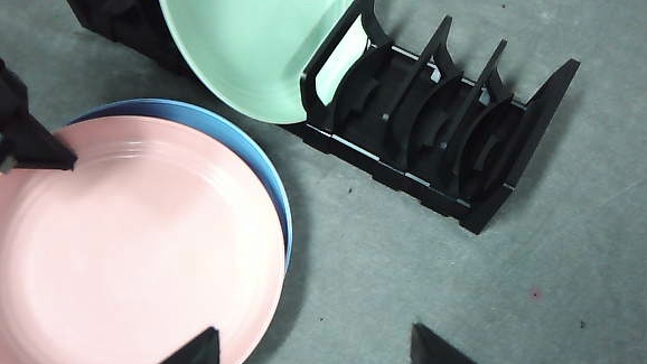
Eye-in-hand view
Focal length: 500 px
jaw alignment to the blue plate at (x=189, y=115) - left by 96 millimeters; up by 6 millimeters
fingertip approach distance the pink plate at (x=95, y=268) - 230 millimeters
the blue plate at (x=189, y=115) depth along approach from the gripper tips - 294 millimeters
the pink plate at (x=95, y=268) left/right of gripper - left
